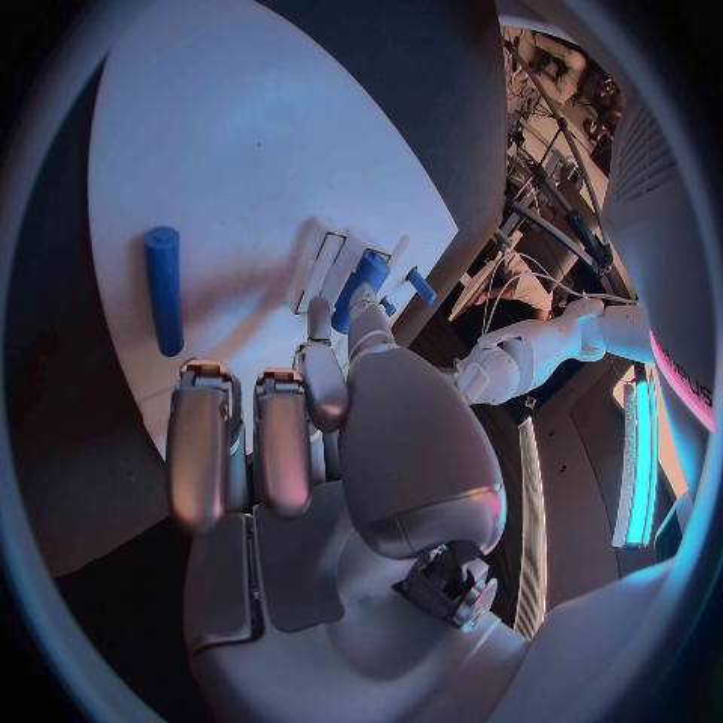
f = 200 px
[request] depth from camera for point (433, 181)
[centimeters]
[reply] 15.6cm
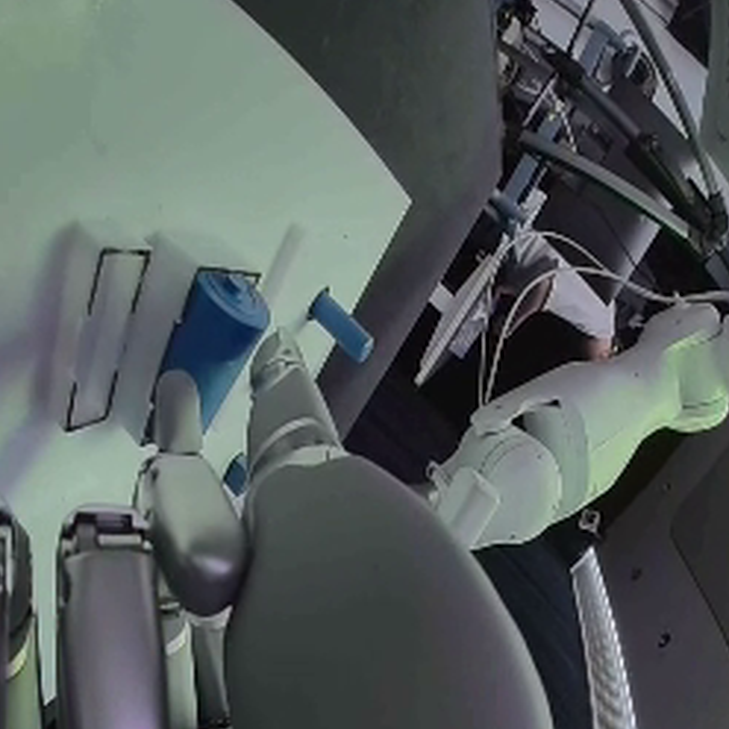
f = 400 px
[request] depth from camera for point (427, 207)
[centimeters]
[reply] 39.3cm
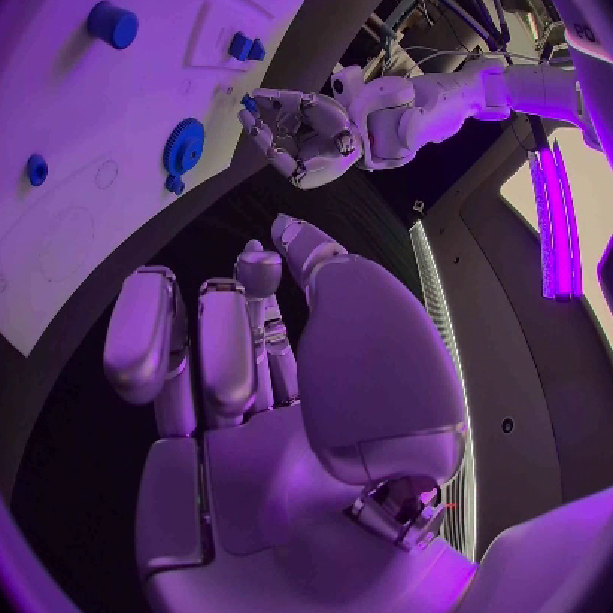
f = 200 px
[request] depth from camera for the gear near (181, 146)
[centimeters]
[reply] 16.8cm
